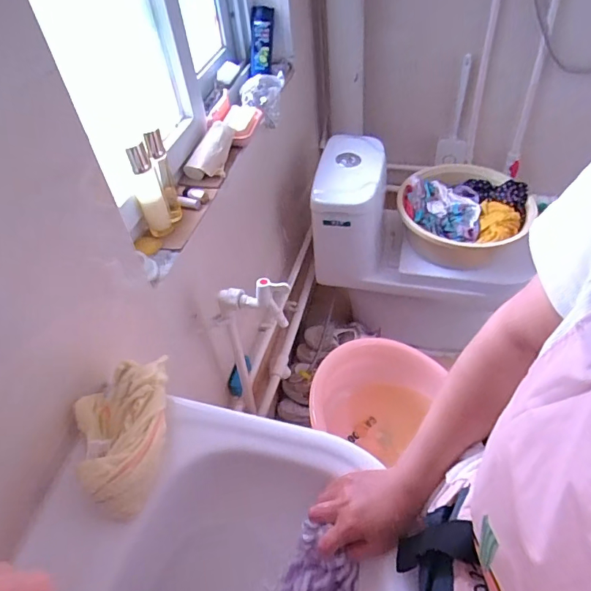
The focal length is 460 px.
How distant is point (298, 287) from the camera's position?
4.707 feet

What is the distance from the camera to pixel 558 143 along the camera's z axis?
153.6 cm

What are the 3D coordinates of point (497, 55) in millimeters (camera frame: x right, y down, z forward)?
(624, -744, 1419)

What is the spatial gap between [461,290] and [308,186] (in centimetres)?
77.1

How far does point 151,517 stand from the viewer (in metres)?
0.555

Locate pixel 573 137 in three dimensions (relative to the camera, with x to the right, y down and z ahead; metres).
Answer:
(0.921, -0.524, 1.516)

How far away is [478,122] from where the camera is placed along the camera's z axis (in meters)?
1.559

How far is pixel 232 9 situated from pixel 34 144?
1.841m

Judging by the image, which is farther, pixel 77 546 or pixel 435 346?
pixel 435 346

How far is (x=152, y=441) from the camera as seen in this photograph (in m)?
0.533

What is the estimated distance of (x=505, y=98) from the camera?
1490 millimetres

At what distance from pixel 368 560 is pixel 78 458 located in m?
0.348

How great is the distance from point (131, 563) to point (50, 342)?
0.511 metres

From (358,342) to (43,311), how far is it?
651 millimetres

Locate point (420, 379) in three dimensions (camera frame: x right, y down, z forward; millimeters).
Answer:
(306, 205, 1118)

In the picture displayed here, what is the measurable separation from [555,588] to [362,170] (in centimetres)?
118.5

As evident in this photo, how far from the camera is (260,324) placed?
50.28 inches

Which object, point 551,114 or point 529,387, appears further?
point 551,114

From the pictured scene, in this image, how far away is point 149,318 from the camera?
1006mm

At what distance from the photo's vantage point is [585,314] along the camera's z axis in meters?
0.244

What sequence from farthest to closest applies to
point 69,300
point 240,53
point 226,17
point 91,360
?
point 240,53
point 226,17
point 91,360
point 69,300

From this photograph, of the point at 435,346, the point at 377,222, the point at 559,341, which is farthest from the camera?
the point at 435,346

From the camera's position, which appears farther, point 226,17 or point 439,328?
point 226,17
